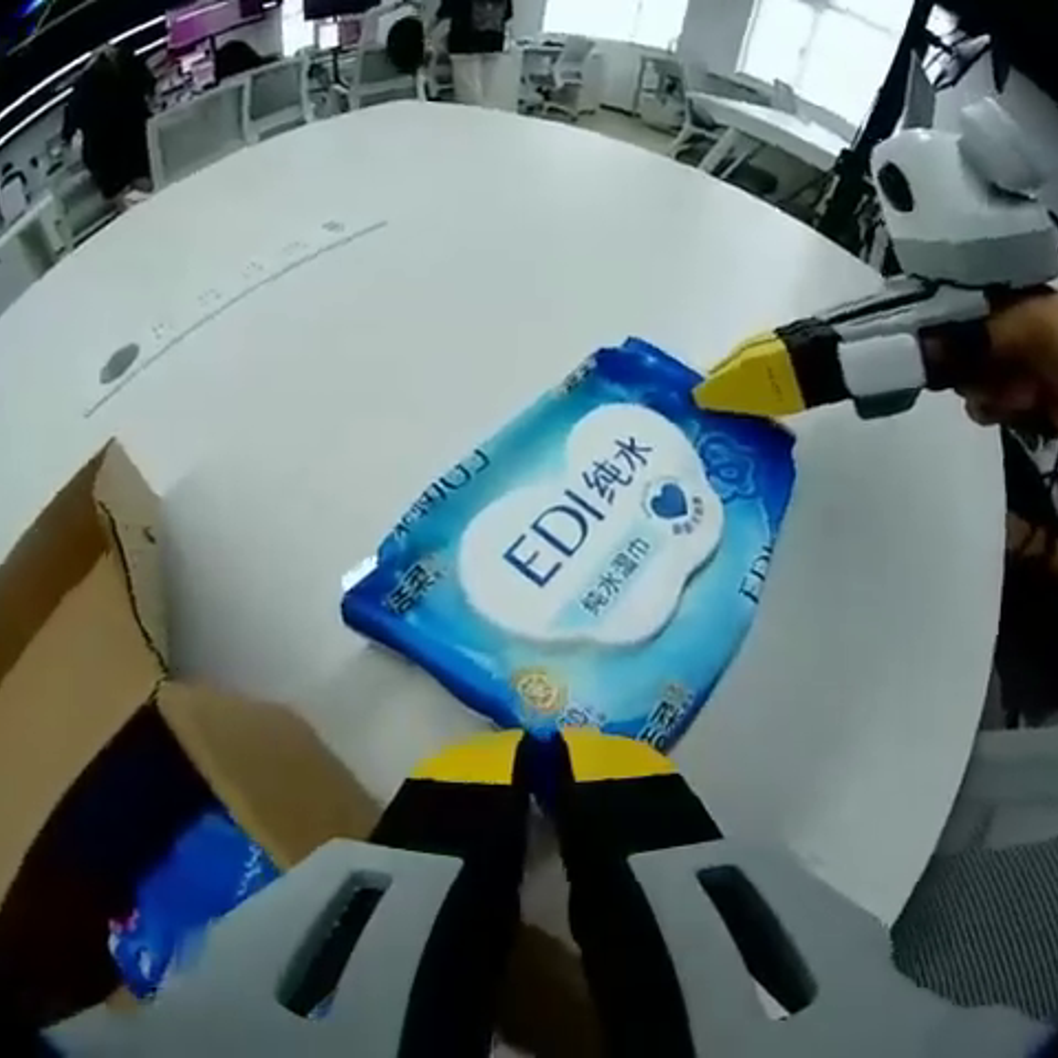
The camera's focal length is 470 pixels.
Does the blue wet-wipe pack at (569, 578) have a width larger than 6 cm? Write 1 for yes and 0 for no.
1
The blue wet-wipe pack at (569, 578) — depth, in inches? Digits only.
6.0
